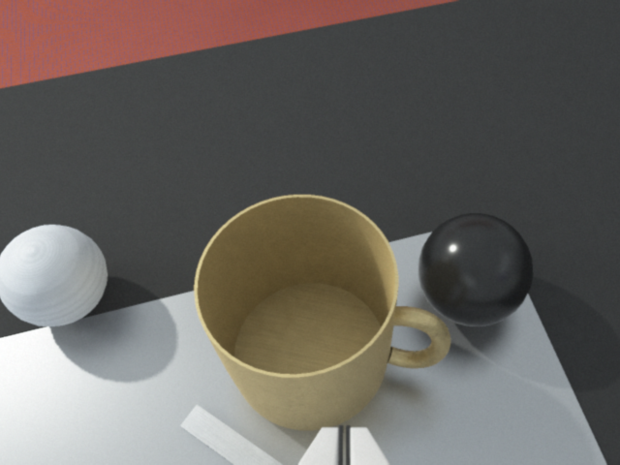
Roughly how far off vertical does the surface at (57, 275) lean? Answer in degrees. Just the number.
51

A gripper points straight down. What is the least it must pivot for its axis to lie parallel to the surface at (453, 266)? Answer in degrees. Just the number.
53

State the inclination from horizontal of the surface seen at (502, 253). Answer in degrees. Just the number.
22

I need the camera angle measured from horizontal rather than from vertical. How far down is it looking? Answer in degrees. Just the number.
59

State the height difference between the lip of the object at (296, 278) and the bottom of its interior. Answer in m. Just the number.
0.095

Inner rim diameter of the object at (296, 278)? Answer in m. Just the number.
0.095

